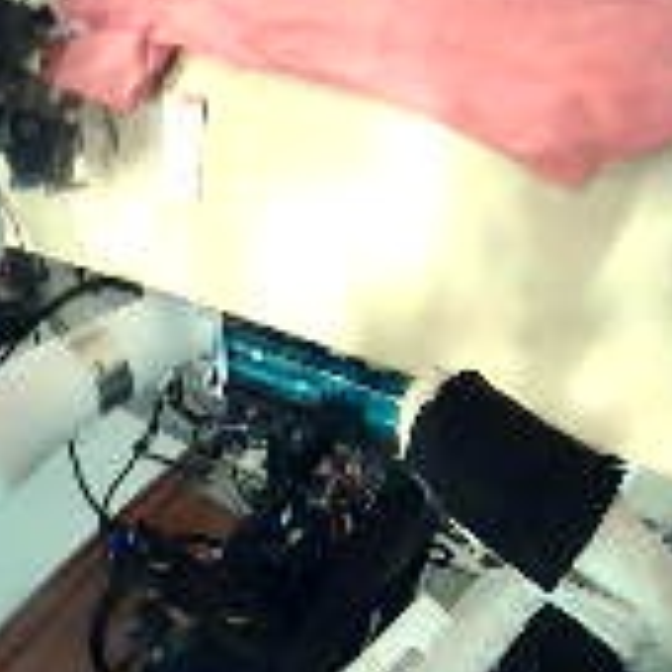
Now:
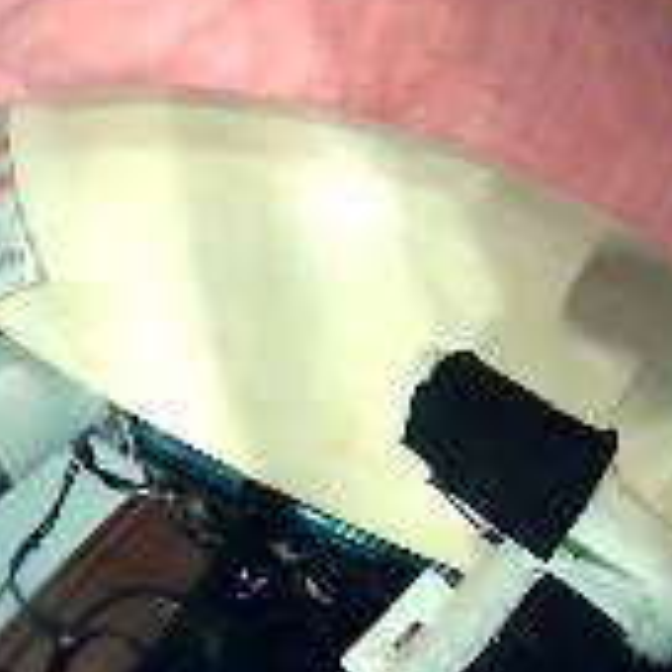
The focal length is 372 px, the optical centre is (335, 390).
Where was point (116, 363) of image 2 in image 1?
[265, 282]
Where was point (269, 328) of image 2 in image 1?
[397, 246]
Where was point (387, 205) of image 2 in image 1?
[467, 186]
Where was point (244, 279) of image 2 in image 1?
[388, 219]
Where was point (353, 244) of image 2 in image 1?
[449, 203]
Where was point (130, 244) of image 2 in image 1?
[309, 199]
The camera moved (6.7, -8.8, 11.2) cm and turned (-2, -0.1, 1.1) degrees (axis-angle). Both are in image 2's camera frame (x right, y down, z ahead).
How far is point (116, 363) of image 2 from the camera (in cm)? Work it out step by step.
Same point in image 1: (265, 282)
Lens distortion: too large to triangulate
Depth by eye ≈ 20.1 cm
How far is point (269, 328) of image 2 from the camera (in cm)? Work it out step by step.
Same point in image 1: (397, 246)
Lens distortion: small
Corrected for the turn = (397, 246) rotated by (2, 0.1, -1.1) degrees = (396, 230)
Parallax in x = 396 − 269 = 127 px
Pixels from centre = 396 − 335 = 61 px
Depth = (focal length × move right − pixels from centre × move ahead) ÷ parallax = (372 × 6.7 − 61 × 11.2) ÷ 127 = (2492.4 − 683.2) ÷ 127 = 1809.2 ÷ 127 = 14.2 cm
